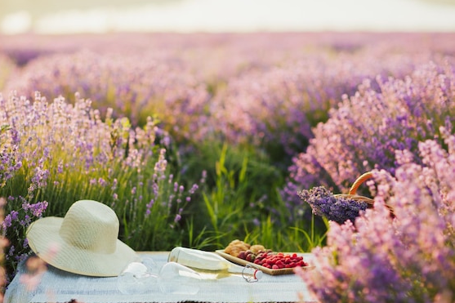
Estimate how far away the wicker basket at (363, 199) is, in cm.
339.1
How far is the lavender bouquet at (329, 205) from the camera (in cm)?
328.5
